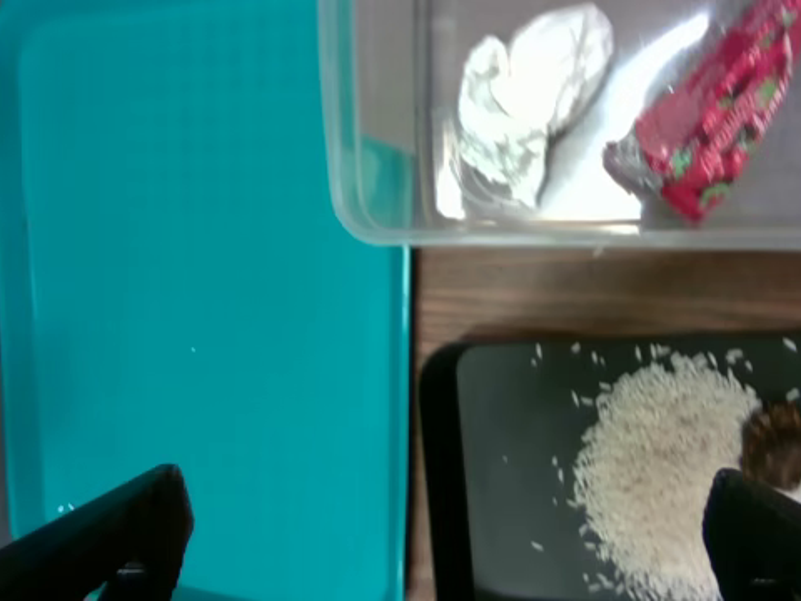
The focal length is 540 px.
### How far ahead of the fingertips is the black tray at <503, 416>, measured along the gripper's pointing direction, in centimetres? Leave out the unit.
17.5

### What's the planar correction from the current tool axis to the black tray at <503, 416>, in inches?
1.2 right, 4.5 down

